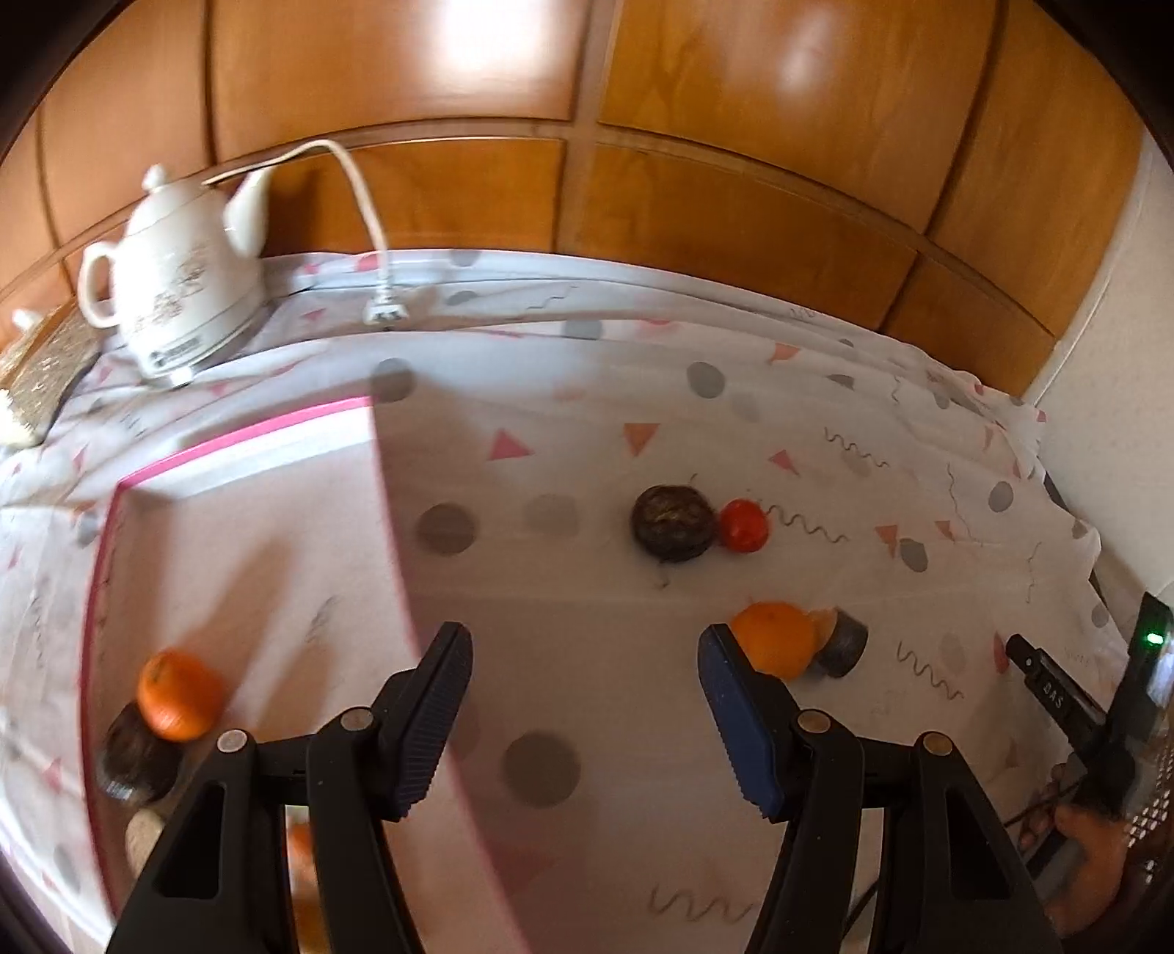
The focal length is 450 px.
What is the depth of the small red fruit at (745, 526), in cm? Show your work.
True size ≈ 2.9 cm
Edge pixels: (745, 499), (745, 553)
Size in the image = 553 − 499 = 54 px
Depth = focal length × true size / size in the image = 450 × 2.9 / 54 = 24.2 cm
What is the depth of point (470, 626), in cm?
18.7
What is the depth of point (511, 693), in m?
0.173
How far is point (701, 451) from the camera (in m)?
0.282
